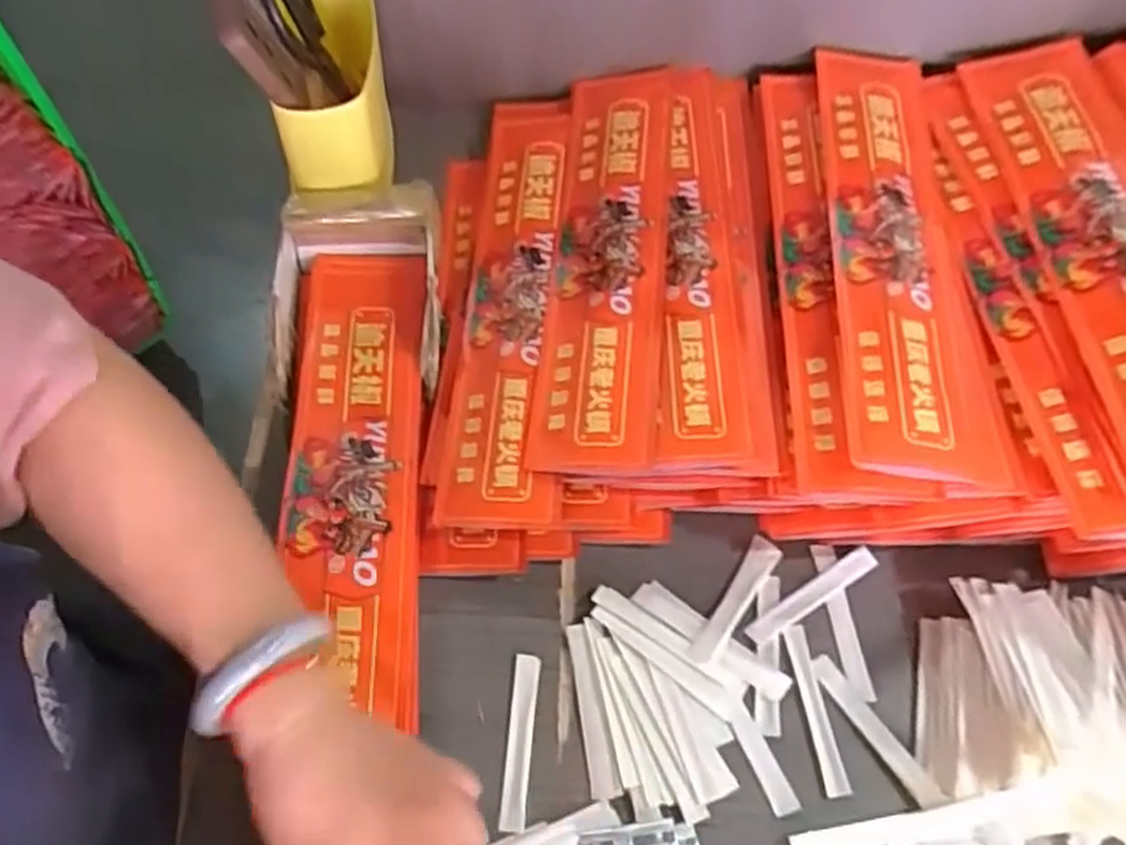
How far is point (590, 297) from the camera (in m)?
0.526
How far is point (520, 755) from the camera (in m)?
0.436
